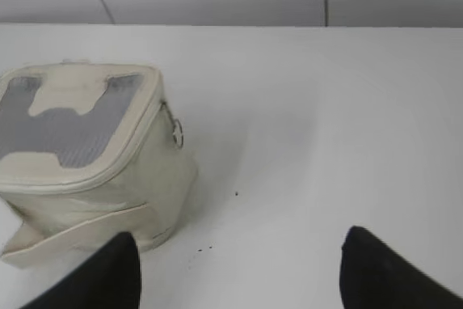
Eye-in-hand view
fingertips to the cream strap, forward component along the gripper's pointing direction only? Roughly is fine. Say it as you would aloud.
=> eight inches
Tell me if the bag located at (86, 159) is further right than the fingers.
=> no
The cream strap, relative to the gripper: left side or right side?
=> left
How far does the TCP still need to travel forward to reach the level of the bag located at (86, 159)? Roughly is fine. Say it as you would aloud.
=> eight inches
